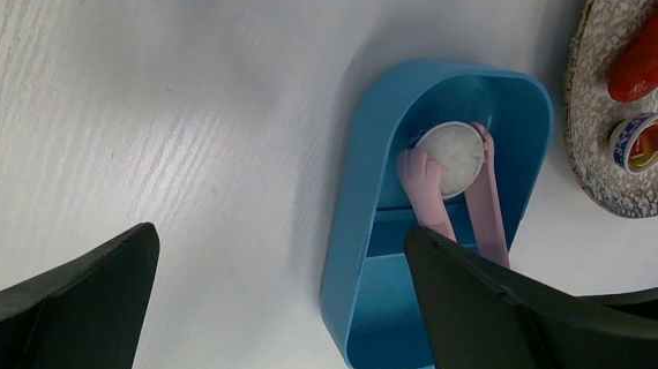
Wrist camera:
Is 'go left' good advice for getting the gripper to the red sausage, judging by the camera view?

No

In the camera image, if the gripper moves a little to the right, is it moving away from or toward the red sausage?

Toward

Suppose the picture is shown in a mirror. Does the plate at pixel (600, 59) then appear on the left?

Yes

